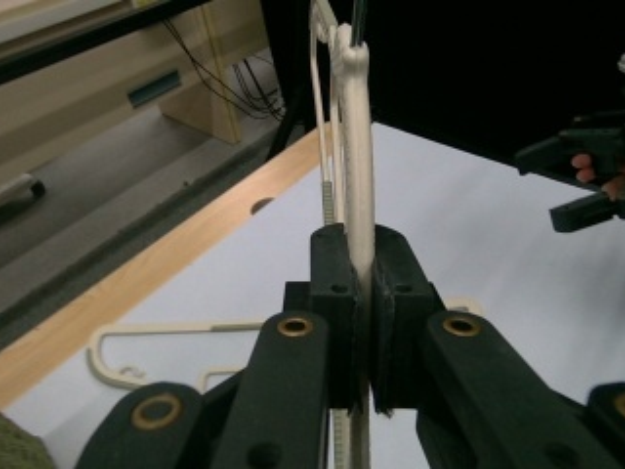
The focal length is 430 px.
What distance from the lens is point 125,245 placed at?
1.48 meters

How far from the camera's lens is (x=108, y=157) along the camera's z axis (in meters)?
1.91

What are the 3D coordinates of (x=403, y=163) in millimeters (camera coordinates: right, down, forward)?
(136, -107, 634)

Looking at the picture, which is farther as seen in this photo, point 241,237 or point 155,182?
point 155,182

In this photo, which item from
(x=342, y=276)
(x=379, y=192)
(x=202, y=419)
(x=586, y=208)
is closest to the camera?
(x=202, y=419)

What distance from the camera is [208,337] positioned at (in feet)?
1.48

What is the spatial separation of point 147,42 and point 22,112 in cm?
45.4

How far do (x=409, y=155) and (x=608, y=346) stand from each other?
362 millimetres

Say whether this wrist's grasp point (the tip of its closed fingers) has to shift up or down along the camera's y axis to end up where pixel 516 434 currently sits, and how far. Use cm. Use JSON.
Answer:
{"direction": "down", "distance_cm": 1.6}

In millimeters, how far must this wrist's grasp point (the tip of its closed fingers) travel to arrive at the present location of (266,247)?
430

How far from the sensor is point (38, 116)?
1264 millimetres

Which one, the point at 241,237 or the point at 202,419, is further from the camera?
the point at 241,237

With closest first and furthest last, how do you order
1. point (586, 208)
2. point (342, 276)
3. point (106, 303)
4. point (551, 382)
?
point (342, 276) < point (586, 208) < point (551, 382) < point (106, 303)

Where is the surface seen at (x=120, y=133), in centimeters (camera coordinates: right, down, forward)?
(-93.8, -49.1, 205.6)

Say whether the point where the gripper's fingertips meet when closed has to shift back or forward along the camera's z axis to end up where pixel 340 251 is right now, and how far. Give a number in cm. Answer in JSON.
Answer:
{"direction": "back", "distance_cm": 1.9}

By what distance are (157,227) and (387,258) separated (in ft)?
5.09

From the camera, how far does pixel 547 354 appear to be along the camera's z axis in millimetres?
396

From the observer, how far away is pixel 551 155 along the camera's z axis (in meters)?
0.38

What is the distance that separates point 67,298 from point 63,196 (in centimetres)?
58.1

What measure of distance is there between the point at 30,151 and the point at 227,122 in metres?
0.76

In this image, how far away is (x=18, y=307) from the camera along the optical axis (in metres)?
1.33

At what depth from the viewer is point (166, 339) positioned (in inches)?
17.91

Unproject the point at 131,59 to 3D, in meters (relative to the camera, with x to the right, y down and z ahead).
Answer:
(-0.602, -0.582, 1.402)

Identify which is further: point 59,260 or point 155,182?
point 155,182

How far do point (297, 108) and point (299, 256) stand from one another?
1.20m

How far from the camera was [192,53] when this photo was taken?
1.55 m

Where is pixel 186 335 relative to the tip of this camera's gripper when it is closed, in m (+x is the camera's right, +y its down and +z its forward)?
(-0.145, 0.101, 0.343)
